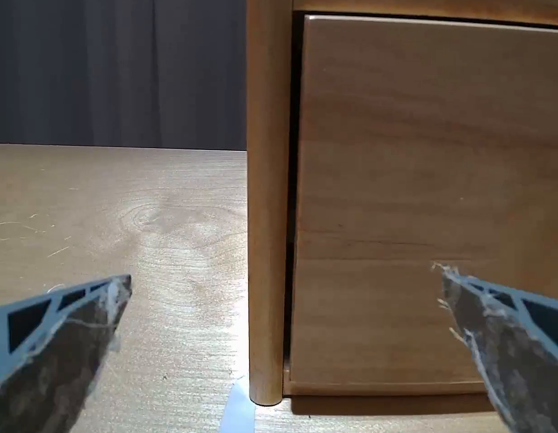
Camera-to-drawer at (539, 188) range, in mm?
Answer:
140mm from the camera.
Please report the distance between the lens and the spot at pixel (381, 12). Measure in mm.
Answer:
That's 124mm.
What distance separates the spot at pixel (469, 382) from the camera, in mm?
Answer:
The depth is 179mm.
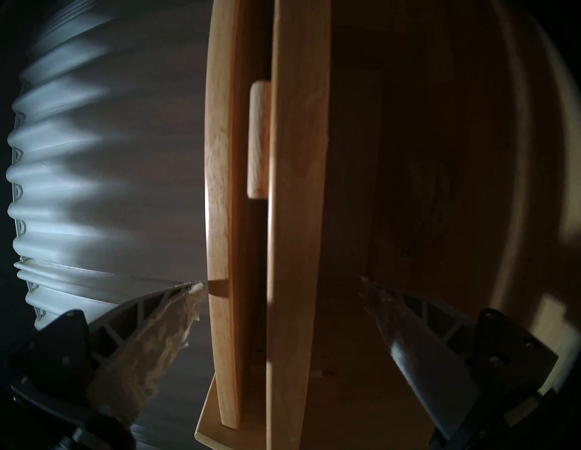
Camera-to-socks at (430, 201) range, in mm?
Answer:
197mm from the camera.
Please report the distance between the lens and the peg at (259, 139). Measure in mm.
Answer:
That's 73mm.
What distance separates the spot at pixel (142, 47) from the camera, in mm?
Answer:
The depth is 791mm.
